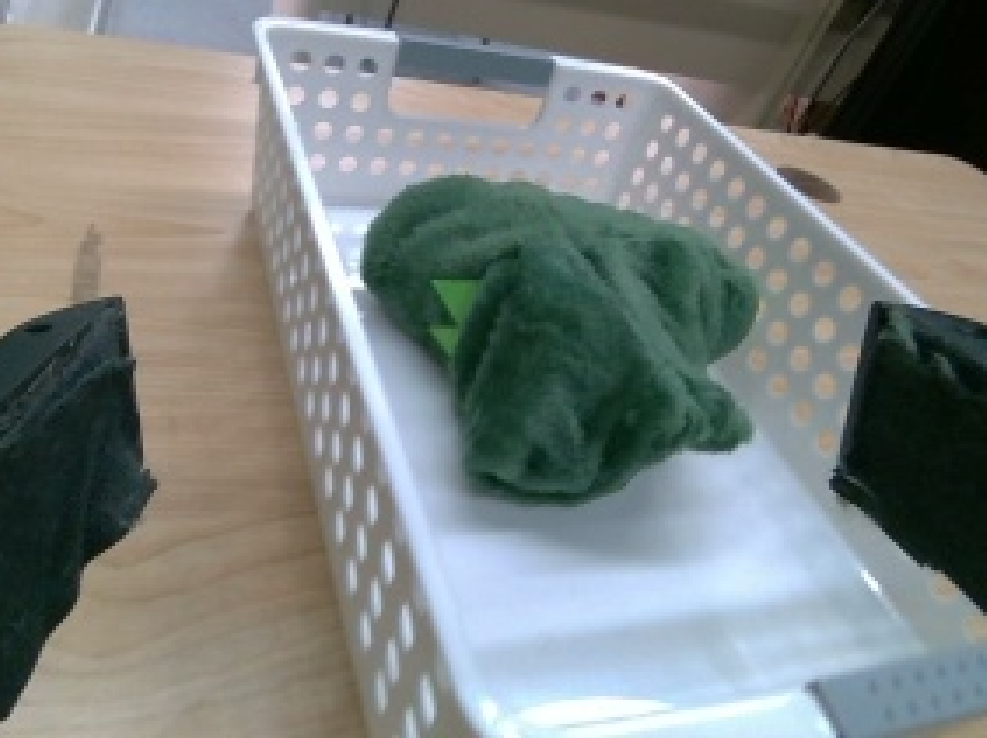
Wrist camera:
**Question:** how wide the green cloth is, in cm?
**Answer:** 12.1 centimeters

**Question:** Quick check: how far is the basket located at [698, 603] from the green cloth located at [579, 302], in cm?
**Answer:** 10.4 centimeters

